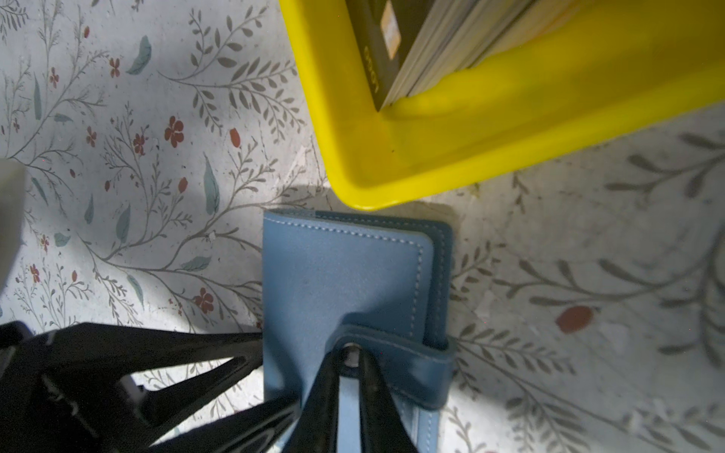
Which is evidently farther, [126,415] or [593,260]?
[126,415]

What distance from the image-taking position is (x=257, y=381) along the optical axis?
0.477ft

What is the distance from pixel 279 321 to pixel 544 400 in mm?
102

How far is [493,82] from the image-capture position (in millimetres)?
83

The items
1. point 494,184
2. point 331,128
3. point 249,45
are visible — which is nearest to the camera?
point 331,128

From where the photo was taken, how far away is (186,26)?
0.446 feet

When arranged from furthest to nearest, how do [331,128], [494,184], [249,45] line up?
1. [249,45]
2. [494,184]
3. [331,128]

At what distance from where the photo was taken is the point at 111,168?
18.0cm

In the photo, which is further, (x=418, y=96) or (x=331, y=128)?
(x=418, y=96)

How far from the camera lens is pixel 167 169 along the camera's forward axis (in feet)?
0.509

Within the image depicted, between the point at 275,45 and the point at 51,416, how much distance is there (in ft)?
0.500

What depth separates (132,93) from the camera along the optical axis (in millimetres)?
160

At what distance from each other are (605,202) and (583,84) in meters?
0.033

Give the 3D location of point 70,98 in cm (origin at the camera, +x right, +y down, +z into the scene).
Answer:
(-21.2, -8.7, 19.1)

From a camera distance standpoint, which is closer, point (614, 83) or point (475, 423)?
point (614, 83)

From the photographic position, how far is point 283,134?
0.391 ft

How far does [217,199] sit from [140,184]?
0.072m

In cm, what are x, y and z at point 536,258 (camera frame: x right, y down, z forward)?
(6.2, 1.1, 8.5)

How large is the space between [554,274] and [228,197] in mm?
147

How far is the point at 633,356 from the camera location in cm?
7.8

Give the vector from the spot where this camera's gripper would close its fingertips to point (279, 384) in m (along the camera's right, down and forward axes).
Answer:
(-0.033, 0.017, 0.018)

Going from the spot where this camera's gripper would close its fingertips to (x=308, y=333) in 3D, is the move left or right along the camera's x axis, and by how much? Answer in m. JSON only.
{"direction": "left", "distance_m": 0.018}

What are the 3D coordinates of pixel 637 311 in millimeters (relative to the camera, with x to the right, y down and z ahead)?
(87, 25, 77)

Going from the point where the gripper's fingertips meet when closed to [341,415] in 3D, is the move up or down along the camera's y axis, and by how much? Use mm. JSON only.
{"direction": "down", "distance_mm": 22}

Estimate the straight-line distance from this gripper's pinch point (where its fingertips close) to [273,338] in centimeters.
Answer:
3.8

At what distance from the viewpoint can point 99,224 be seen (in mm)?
195

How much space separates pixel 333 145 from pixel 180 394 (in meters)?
0.136
